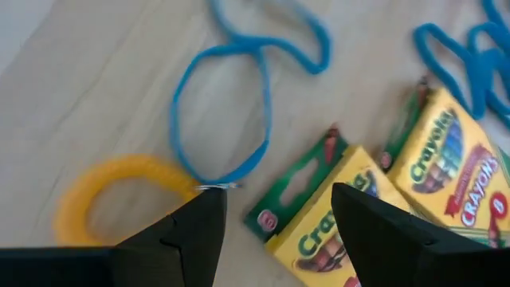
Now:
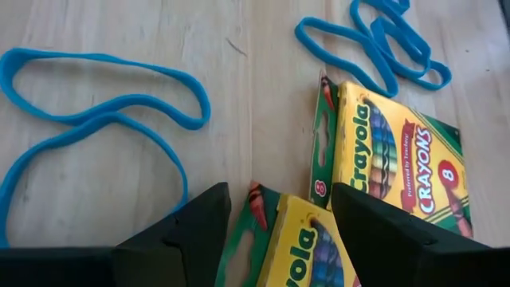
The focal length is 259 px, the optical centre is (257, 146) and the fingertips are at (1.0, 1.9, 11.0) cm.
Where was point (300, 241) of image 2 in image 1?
[354, 181]
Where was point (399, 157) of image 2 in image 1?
[461, 168]
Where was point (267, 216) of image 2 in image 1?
[333, 155]
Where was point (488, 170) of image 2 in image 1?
out of view
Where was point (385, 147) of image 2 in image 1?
[452, 154]
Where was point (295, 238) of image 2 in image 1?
[351, 177]
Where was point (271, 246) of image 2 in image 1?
[331, 179]
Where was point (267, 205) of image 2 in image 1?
[336, 148]
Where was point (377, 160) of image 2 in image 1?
[440, 161]
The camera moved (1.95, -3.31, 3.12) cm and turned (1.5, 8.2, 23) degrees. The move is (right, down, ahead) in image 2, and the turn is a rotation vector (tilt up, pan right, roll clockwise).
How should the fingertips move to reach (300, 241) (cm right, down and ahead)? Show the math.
Match in image 1: (354, 181)
Lens distortion: small
Corrected for the turn = (354, 181) rotated by (-1.5, -8.2, -23) degrees = (322, 154)
Parallax in y = 154 − 241 = -87 px
Pixels from centre = 154 − 146 = 8 px
Depth = (focal length × move down − pixels from centre × move ahead) ÷ parallax = (259 × (-3.31) − 8 × 3.12) ÷ (-87) = (-857.29 − 24.96) ÷ (-87) = -882.25 ÷ (-87) = 10.1 cm
Right of the camera = (x − centre x) × depth ÷ focal length = (300 − 257) × 10.1 ÷ 259 = 1.7 cm
Down from the camera = (y − centre y) × depth ÷ focal length = (241 − 146) × 10.1 ÷ 259 = 3.7 cm
Offset = (right, down, depth) − fingertips = (1.7, 3.7, 10.1) − (1.0, 1.9, 11.0) = (0.7, 1.8, -0.9) cm
Between the fingers? maybe
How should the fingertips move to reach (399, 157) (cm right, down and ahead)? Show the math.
Match in image 1: (461, 168)
Lens distortion: small
Corrected for the turn = (461, 168) rotated by (-1.5, -8.2, -23) degrees = (402, 105)
Parallax in y = 105 − 157 = -52 px
Pixels from centre = 105 − 146 = -41 px
Depth = (focal length × move down − pixels from centre × move ahead) ÷ parallax = (259 × (-3.31) − (-41) × 3.12) ÷ (-52) = (-857.29 − (-127.92)) ÷ (-52) = -729.37 ÷ (-52) = 14.0 cm
Right of the camera = (x − centre x) × depth ÷ focal length = (399 − 257) × 14.0 ÷ 259 = 7.7 cm
Down from the camera = (y − centre y) × depth ÷ focal length = (157 − 146) × 14.0 ÷ 259 = 0.6 cm
Offset = (right, down, depth) − fingertips = (7.7, 0.6, 14.0) − (1.0, 1.9, 11.0) = (6.7, -1.3, 3.0) cm
Between the fingers? no
